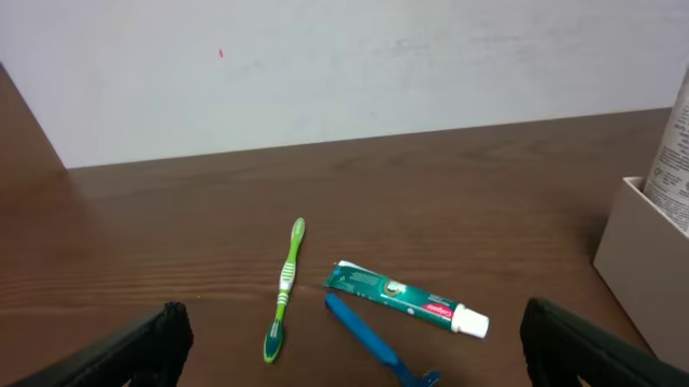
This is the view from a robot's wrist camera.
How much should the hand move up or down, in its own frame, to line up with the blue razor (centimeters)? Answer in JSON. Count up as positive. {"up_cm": -13.9}
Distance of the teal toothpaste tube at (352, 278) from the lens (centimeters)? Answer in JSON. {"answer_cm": 31.6}
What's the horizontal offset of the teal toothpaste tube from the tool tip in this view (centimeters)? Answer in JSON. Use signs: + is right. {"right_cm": 0.5}
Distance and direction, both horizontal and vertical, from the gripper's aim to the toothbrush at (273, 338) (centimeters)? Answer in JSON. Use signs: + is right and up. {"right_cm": -5.7, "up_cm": -15.0}
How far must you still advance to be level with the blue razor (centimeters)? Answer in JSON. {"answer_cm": 13.6}
